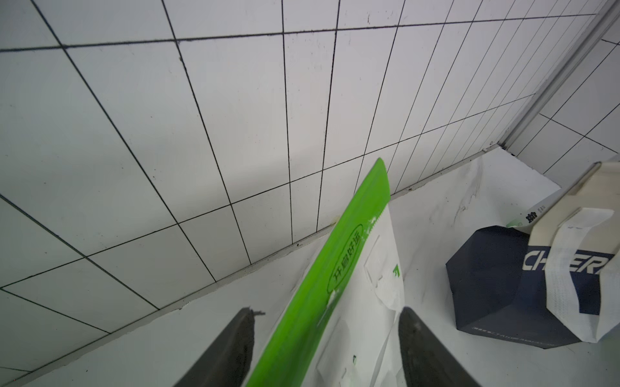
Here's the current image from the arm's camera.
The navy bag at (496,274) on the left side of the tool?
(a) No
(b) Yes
a
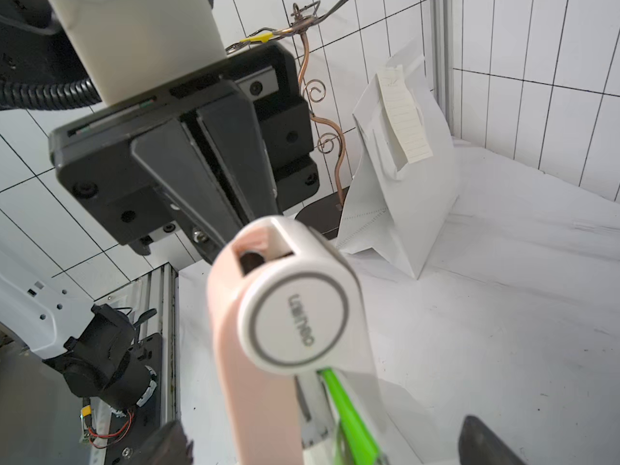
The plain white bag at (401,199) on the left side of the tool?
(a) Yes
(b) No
b
